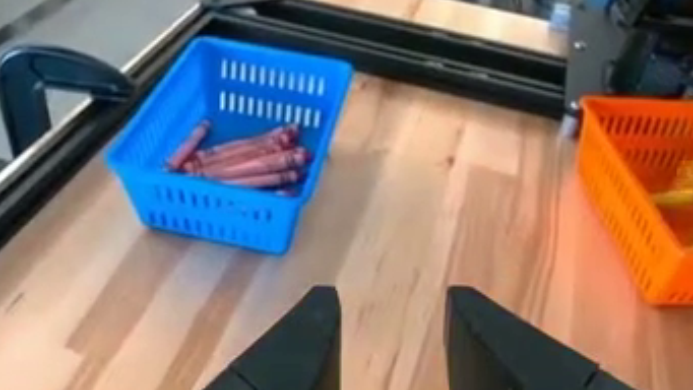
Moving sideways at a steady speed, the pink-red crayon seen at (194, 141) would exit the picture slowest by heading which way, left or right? Right.
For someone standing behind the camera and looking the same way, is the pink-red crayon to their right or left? Left.
